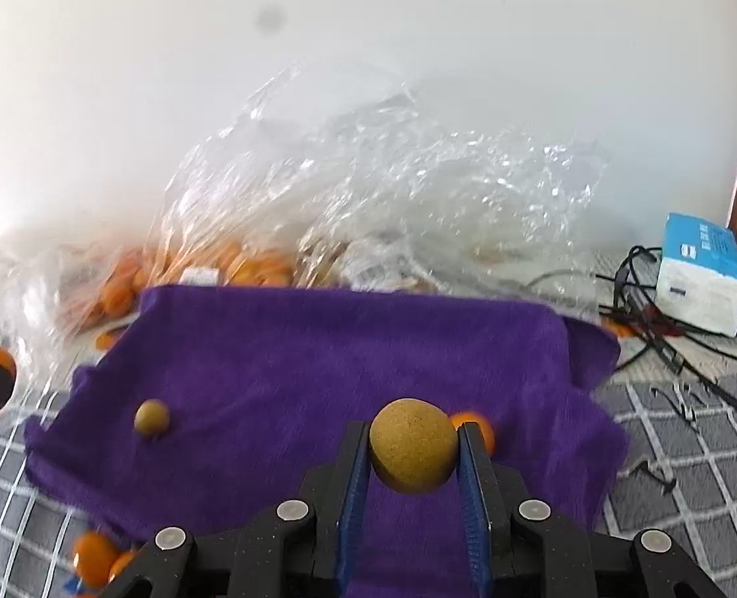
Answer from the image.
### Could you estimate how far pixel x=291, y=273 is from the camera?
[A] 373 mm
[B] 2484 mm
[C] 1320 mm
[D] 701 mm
A

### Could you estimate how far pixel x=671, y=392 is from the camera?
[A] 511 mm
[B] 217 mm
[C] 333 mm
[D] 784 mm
B

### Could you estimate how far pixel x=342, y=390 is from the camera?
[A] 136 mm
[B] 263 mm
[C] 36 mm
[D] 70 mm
B

